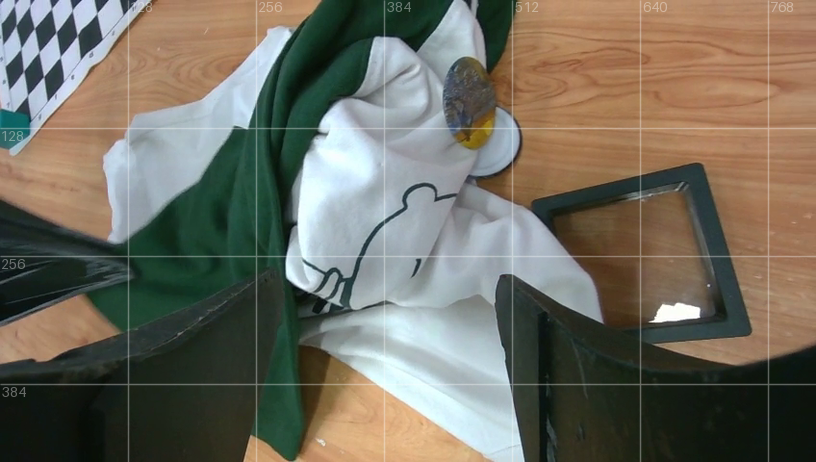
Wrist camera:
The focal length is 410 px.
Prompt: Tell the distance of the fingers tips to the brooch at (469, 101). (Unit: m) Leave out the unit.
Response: 0.098

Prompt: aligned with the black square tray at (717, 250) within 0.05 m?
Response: No.

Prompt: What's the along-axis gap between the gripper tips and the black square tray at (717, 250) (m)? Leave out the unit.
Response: 0.015

